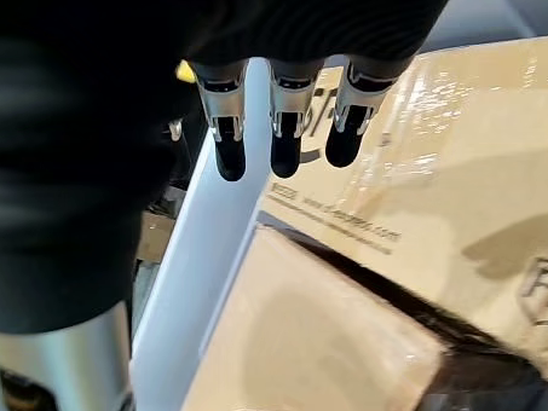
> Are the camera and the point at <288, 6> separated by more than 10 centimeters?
no
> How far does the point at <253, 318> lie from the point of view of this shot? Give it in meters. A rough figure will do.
0.46 meters
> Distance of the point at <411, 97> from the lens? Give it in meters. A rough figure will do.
0.28 meters
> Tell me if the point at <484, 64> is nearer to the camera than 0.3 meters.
yes
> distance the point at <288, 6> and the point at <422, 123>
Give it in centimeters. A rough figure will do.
22 centimeters
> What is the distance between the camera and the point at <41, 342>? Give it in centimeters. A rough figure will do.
6 centimeters
